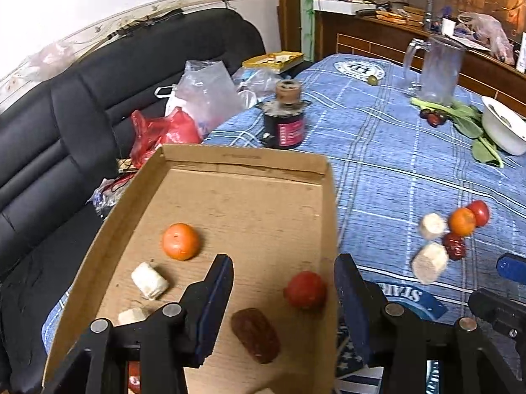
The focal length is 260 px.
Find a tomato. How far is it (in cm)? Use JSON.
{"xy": [306, 290], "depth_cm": 18.5}
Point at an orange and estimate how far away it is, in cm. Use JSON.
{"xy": [180, 243], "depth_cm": 20.6}
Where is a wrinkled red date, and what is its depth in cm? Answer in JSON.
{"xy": [250, 324], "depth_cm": 16.2}
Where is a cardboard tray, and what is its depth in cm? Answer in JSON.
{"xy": [259, 207], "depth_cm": 27.1}
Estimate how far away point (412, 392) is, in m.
0.042
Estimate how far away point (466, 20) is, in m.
0.692
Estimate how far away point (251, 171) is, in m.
0.300
